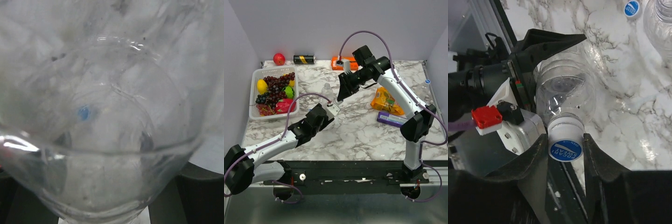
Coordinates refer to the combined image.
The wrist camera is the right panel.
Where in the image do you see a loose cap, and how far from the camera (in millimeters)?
[631,8], 318 millimeters

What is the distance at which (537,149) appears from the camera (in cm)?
10.6

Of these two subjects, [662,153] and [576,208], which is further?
[576,208]

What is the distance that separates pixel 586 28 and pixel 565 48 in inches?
7.60

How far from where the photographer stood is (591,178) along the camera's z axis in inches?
2.35

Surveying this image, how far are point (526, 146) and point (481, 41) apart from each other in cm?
56.4

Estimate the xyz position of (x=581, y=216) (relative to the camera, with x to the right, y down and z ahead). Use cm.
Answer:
(5.6, 26.9, 46.3)

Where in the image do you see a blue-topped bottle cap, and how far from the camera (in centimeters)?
(566,150), 14.0 centimeters

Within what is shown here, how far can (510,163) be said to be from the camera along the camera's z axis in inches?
3.49

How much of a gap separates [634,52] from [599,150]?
11.69 inches

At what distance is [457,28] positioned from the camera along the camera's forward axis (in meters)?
0.690

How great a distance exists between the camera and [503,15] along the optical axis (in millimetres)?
545

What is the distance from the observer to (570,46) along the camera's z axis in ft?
0.790

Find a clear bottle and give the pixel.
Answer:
(563, 101)

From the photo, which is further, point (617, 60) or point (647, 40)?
point (617, 60)

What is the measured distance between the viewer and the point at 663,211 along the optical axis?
28 millimetres

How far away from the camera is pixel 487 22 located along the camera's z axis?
0.589 m

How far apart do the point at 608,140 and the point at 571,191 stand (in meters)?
0.182

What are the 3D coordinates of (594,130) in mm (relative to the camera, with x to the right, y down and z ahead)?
(77, 43, 411)
